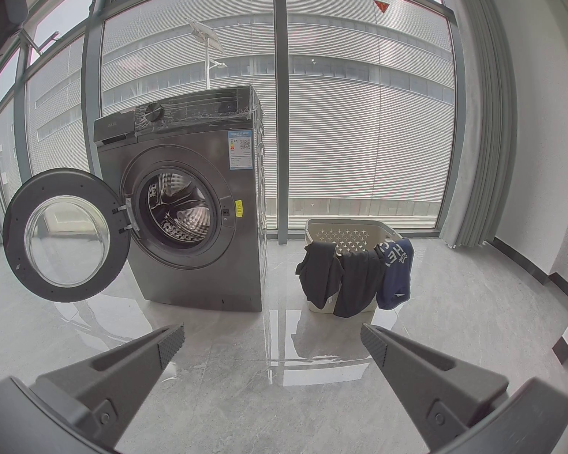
Prompt: i need the depth for the basket at (347, 231)
Round it.
Response: 88 centimetres

Prompt: Can you tell how far the point at (353, 312) is from the camera? Round it.
Response: 68 centimetres

Prompt: Is the point at (425, 211) more remote from the camera than the point at (309, 103)? Reply YES or NO.
Response: YES

